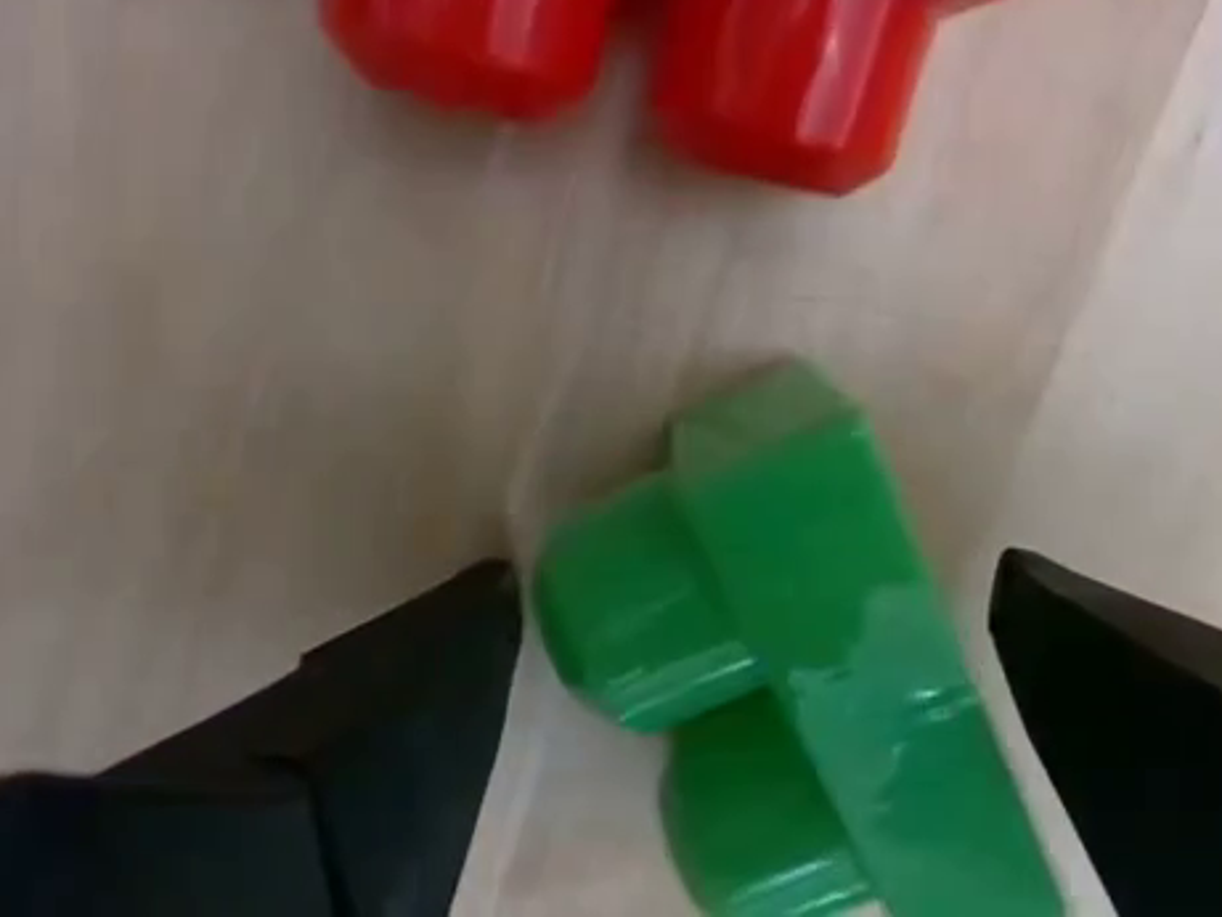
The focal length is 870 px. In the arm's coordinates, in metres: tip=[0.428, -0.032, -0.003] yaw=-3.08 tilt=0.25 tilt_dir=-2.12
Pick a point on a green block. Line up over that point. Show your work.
Green block: pixel (841, 732)
Where the gripper would land: (757, 591)
Error right in the image ≈ 0.002 m
Error up in the image ≈ -0.006 m
Image right, in the arm's axes = (cos(yaw), sin(yaw)) = (cos(-3.08), sin(-3.08)) = (-0.998, -0.062)
Image up, in the arm's axes = (-sin(yaw), cos(yaw)) = (0.062, -0.998)
Move = error right × image right + error up × image up = 0.002 × (-0.998, -0.062) + (-0.006) × (0.062, -0.998) = (-0.002, 0.006) m
Goal = tip + move = (0.428, -0.032) + (-0.002, 0.006) = (0.426, -0.026) m
Length of the move = √((-0.002)² + 0.006²) = 0.006 m
Lined up before the move (within 0.02 m)? 0.006 < 0.02, so yes
